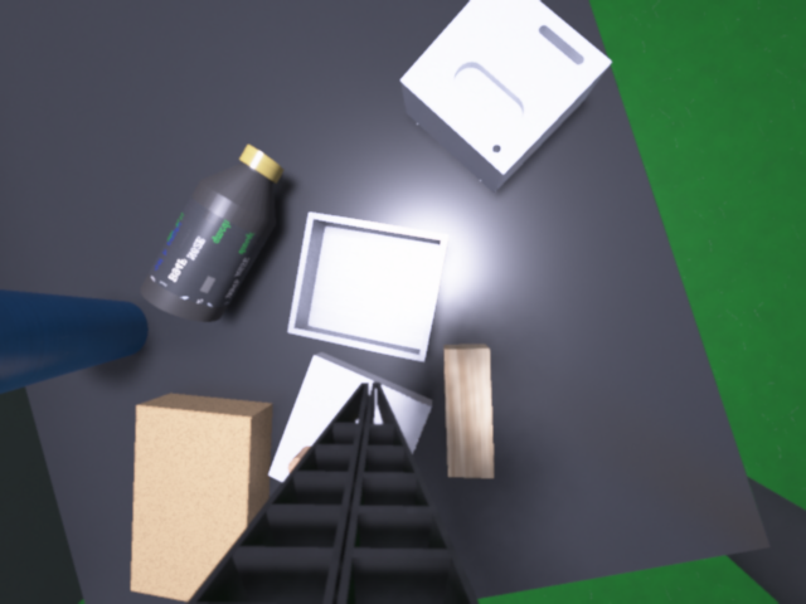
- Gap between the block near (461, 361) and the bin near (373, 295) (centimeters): 1.3
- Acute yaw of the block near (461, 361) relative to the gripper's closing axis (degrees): 86
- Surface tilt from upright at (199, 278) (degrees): 50
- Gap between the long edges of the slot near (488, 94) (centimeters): 2.3
